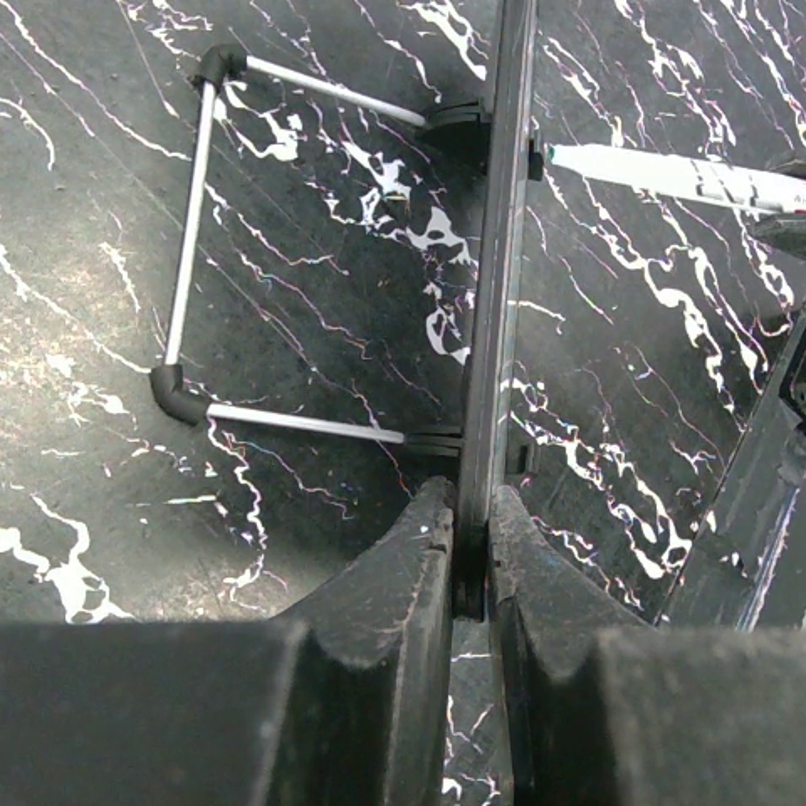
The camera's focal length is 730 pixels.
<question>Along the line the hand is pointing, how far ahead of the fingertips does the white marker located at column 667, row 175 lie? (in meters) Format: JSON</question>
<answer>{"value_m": 0.081}</answer>
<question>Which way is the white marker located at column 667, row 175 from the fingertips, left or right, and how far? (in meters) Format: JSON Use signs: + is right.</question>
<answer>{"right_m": 0.050}</answer>
